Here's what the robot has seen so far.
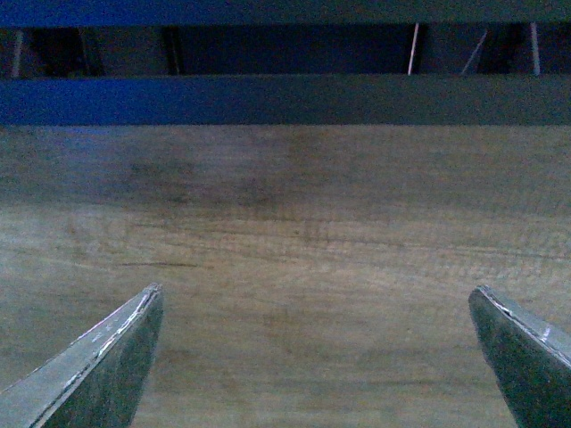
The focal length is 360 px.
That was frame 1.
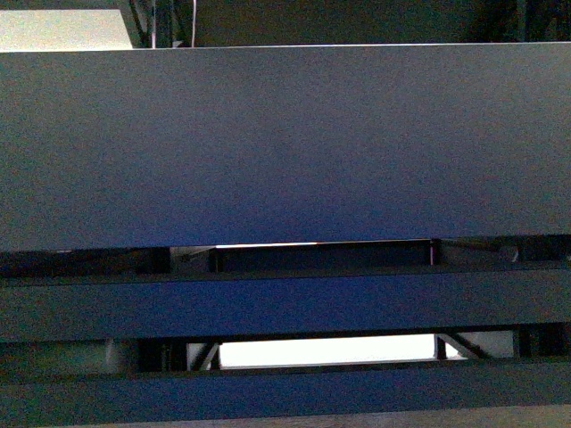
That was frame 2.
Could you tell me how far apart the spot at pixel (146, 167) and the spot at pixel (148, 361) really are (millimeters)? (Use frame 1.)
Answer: 170mm.
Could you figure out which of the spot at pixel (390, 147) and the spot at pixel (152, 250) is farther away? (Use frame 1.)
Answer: The spot at pixel (152, 250).
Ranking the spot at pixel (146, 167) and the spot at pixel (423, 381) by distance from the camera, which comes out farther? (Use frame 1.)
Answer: The spot at pixel (423, 381).
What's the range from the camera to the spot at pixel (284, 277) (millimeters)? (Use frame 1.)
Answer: 268mm.
